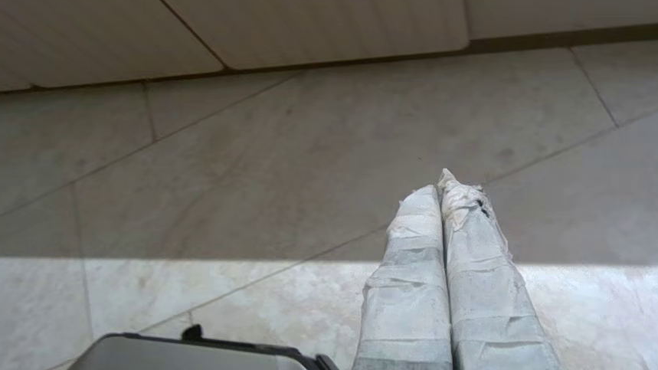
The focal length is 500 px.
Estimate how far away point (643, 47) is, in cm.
76.8
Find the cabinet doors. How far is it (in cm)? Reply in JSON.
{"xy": [252, 1], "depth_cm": 70.1}
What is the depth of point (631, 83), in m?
0.76
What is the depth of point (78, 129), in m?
0.98
